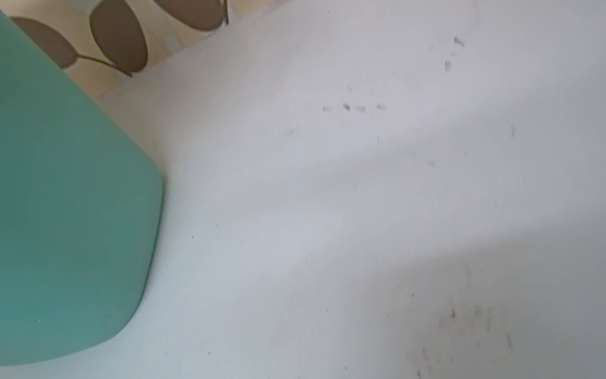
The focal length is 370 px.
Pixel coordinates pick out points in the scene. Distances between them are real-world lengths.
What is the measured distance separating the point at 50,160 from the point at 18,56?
6.1cm

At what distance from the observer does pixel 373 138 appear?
0.966 ft

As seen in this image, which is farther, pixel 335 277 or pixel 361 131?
pixel 361 131

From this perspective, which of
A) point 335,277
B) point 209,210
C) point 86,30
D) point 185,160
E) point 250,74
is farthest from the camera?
point 86,30

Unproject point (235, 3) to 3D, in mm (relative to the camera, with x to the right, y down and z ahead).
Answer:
(-82, -210, 494)

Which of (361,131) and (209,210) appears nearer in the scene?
(361,131)

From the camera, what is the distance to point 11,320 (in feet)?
0.785

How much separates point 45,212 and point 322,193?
0.610 ft

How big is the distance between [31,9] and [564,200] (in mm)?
585

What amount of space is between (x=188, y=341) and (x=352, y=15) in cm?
32.5

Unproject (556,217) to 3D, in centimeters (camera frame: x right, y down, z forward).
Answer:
(14.2, 1.5, 20.4)

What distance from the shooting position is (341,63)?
362mm

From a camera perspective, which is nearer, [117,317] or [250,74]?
[117,317]

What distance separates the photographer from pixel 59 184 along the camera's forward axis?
257 mm

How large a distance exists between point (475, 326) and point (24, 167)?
10.93 inches

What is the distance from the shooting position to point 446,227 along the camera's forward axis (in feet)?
0.750

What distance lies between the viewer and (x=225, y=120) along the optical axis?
1.289 ft

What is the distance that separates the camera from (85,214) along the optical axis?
0.272 metres

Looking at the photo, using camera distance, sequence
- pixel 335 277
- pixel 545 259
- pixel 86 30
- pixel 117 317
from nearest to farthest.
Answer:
pixel 545 259 < pixel 335 277 < pixel 117 317 < pixel 86 30

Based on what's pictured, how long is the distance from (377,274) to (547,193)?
0.108 m

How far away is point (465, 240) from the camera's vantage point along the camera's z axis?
0.219m

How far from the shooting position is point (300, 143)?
0.328 m

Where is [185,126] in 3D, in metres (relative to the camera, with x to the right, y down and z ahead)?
(-0.126, -0.061, 0.420)
